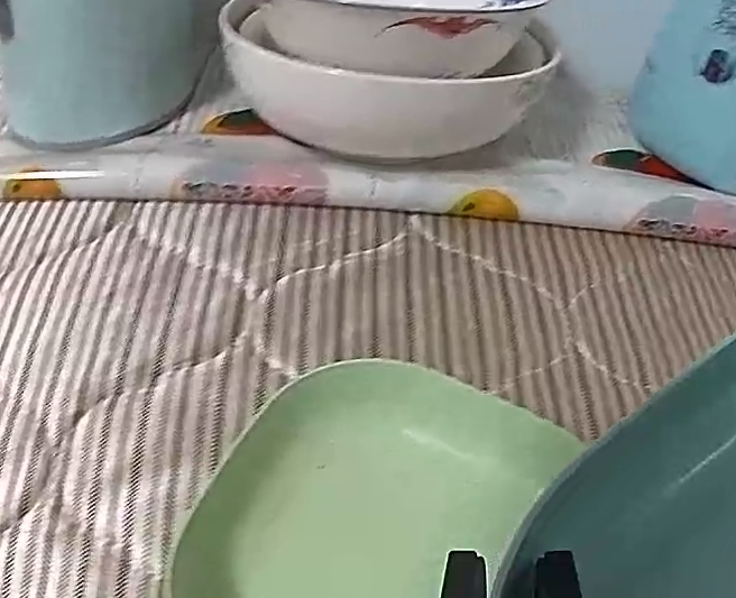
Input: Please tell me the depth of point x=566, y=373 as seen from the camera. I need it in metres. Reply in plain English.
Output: The camera sees point x=566, y=373 at a depth of 0.302 m.
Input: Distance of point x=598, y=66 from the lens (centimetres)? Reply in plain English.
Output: The z-distance from the camera to point x=598, y=66 is 50.9 cm.
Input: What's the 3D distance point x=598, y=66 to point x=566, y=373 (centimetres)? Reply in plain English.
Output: The direct distance between point x=598, y=66 and point x=566, y=373 works out to 31.7 cm.
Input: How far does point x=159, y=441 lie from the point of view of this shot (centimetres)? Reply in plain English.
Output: The z-distance from the camera to point x=159, y=441 is 26.3 cm.
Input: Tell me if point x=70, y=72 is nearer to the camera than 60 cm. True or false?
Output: True.
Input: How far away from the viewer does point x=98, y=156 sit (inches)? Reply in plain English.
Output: Point x=98, y=156 appears at a camera distance of 14.0 in.
